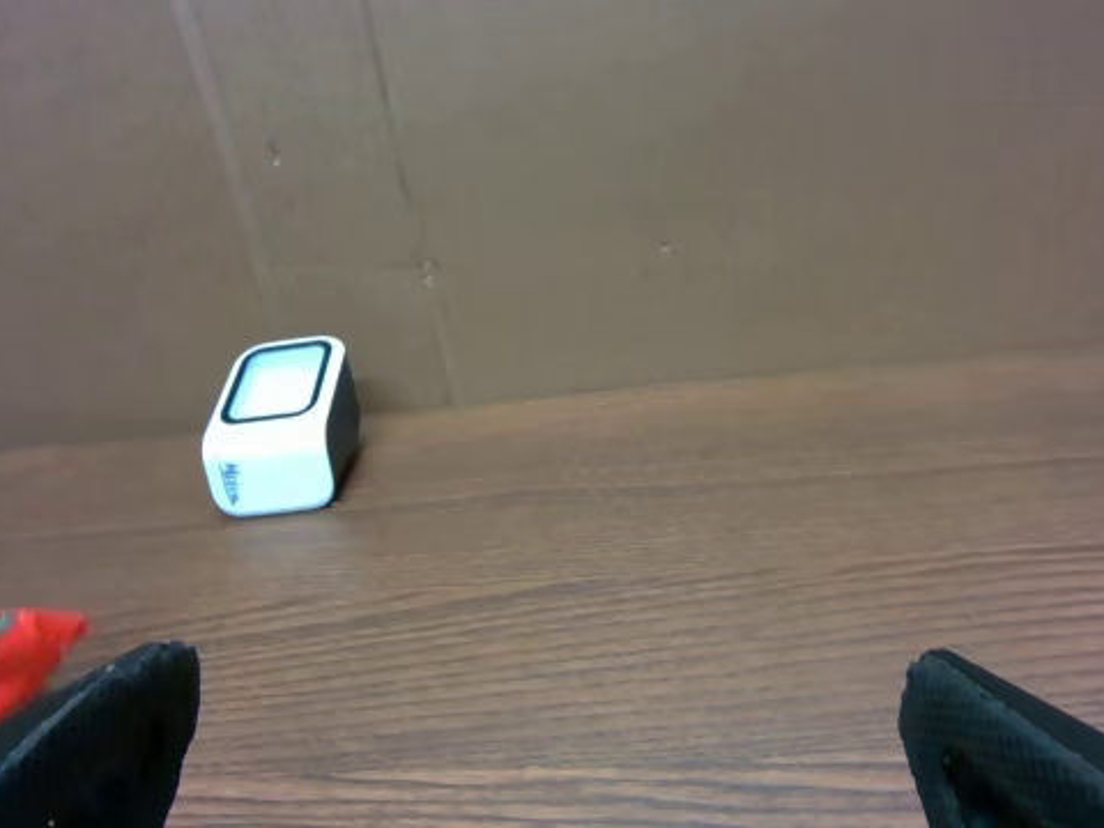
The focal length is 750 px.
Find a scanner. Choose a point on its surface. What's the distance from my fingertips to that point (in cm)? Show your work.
Where the fingertips would meet: pixel (548, 685), depth ≈ 9.5 cm
Scanner: pixel (281, 426), depth ≈ 50.8 cm
Forward = object depth - fingertip depth = 50.8 - 9.5 = 41.3 cm
Right of the fingertips ≈ -18.3 cm
Down from the fingertips ≈ -2.4 cm
Total distance = sqrt(forward^2 + right^2 + down^2) = sqrt(41.3^2 + (-18.3)^2 + (-2.4)^2) = 45.2 cm
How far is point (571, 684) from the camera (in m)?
0.34
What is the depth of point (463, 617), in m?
0.40
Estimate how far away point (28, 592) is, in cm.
48.1
